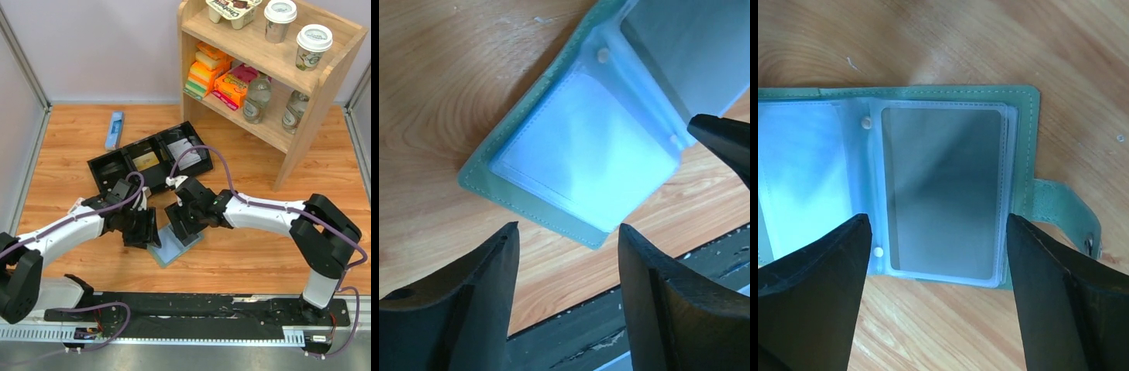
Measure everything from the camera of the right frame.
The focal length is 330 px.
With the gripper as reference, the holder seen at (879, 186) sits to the left.
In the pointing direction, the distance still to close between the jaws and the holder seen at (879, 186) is 23mm.
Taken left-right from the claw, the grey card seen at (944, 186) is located 9mm right.
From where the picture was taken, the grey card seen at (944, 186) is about 159mm away.
